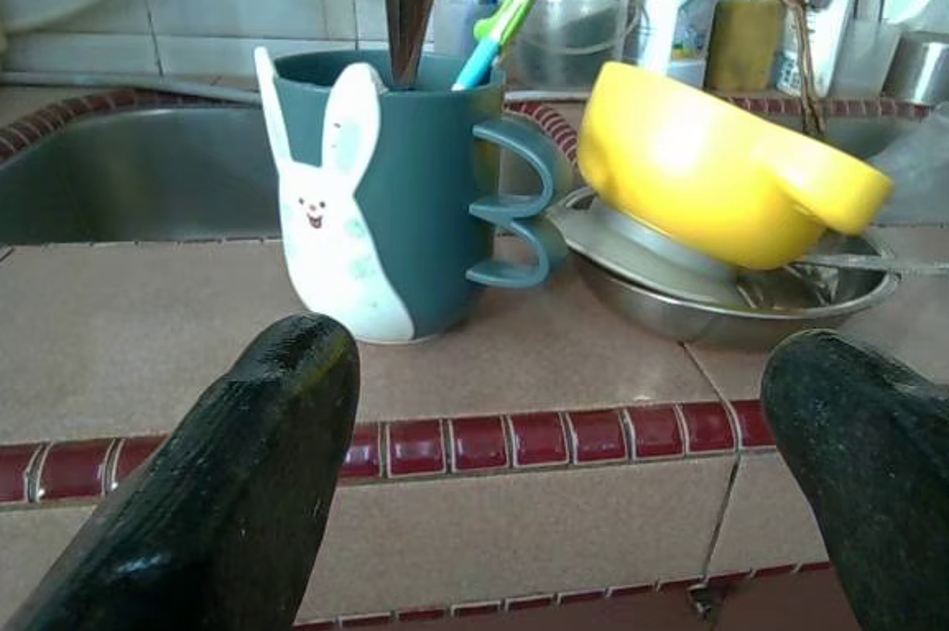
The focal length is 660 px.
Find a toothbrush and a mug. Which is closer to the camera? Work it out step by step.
Toothbrush: pixel (497, 28), depth ≈ 23.3 cm
Mug: pixel (393, 209), depth ≈ 21.0 cm
Comparison: 21.0 < 23.3
Answer: mug
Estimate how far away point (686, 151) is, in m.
0.219
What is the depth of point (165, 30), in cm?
63.1
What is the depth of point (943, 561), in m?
0.065
